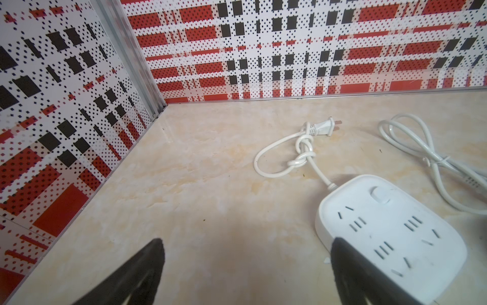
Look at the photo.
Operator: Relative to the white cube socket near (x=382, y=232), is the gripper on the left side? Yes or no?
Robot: Yes.
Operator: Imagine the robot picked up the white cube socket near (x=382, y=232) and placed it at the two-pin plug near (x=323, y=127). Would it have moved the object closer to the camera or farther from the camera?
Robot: farther
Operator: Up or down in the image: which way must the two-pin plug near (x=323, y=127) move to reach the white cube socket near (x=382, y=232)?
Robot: down
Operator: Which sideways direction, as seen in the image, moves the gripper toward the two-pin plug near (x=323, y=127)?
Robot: right
